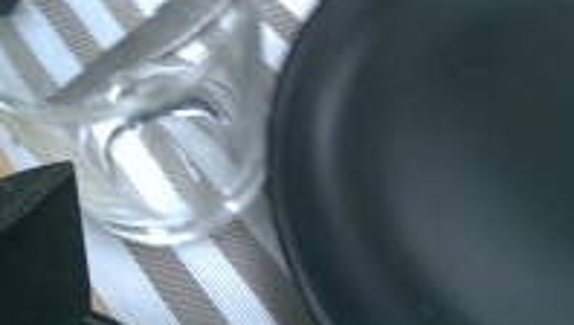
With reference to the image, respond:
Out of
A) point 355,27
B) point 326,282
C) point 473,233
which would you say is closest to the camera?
point 326,282

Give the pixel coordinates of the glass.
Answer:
[114,62]

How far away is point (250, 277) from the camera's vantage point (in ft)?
0.65

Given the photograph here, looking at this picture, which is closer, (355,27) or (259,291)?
(259,291)

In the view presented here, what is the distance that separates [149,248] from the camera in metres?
0.20

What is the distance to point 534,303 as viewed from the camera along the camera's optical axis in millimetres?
179

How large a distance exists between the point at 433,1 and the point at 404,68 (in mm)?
32

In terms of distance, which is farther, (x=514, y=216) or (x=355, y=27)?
(x=355, y=27)

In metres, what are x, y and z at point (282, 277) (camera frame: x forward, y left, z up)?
(0.197, 0.001, -0.035)

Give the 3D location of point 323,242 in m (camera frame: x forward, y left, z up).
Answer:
(0.179, -0.011, -0.022)

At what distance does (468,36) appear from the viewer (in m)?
0.23

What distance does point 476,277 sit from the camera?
184 millimetres

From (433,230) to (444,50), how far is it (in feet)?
0.23

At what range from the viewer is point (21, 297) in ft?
0.25

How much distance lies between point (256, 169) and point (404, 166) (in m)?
0.05

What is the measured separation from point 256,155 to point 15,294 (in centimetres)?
12.4

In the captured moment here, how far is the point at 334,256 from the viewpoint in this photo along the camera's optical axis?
17.8 cm

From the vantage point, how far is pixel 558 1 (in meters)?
0.23
